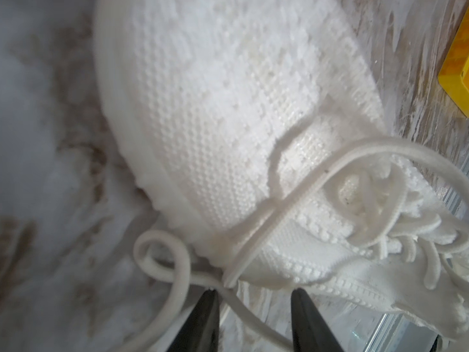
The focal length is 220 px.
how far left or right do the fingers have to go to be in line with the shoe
0.3 centimeters left.
